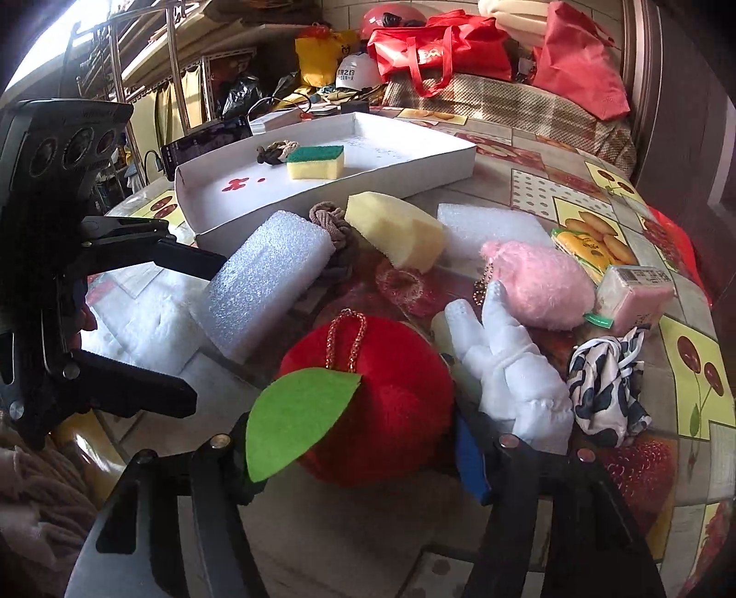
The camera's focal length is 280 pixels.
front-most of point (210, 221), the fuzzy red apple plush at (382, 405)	The fuzzy red apple plush at (382, 405).
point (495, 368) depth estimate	4in.
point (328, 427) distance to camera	3in.
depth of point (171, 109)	35in.
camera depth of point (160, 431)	4in.
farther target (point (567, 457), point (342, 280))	Point (342, 280).
